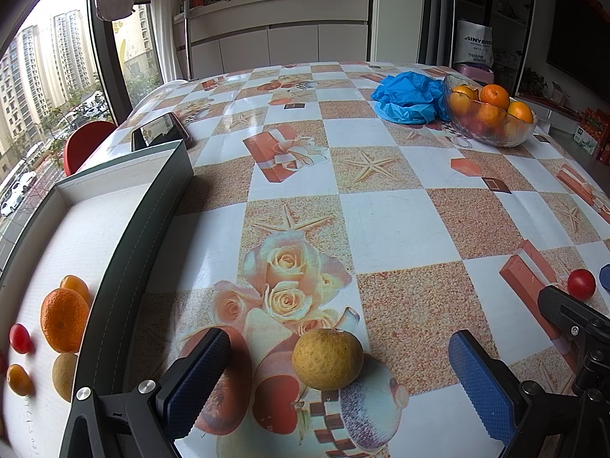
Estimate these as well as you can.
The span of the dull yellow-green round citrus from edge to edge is 0.027 m.
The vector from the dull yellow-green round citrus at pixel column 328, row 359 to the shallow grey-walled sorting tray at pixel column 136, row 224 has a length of 0.128 m.
